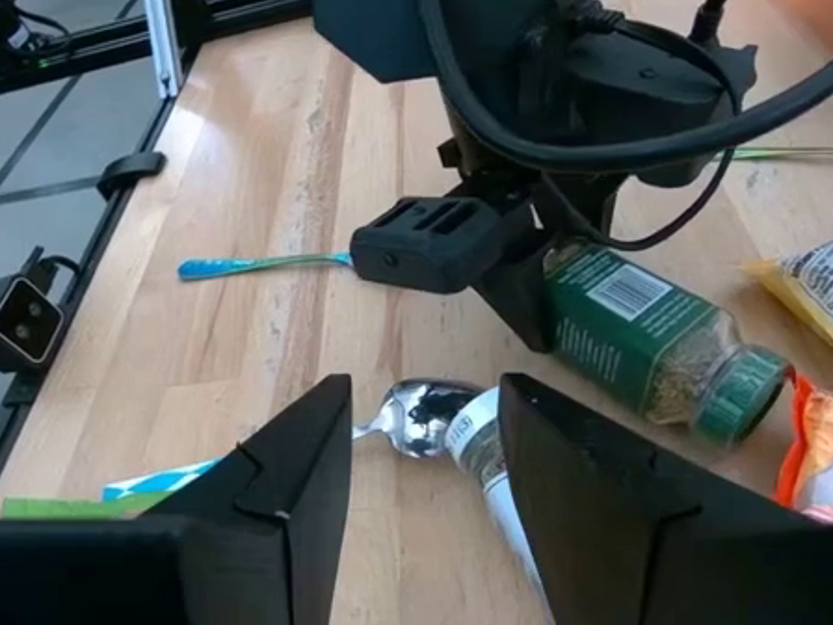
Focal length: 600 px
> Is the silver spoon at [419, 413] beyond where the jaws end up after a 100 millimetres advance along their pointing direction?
Yes
